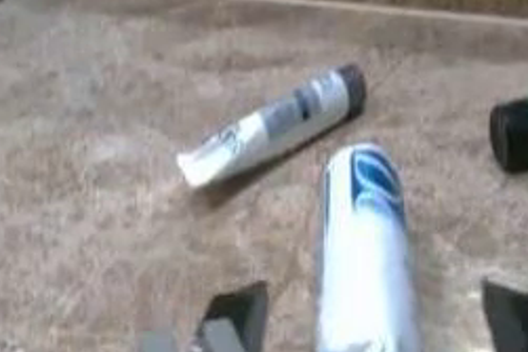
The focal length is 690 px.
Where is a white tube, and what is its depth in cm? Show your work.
Location: (329, 100)
Edge pixels: (185, 178), (362, 81)
Span in pixels = sqrt((362 - 185)**2 + (178 - 81)**2) = 202 px
True span ~ 11.2 cm
Depth = focal length * true span / span in pixels = 690 * 11.2 / 202 = 38.3 cm
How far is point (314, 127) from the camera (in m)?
0.393
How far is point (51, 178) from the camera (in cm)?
40.8
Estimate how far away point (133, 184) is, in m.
0.390
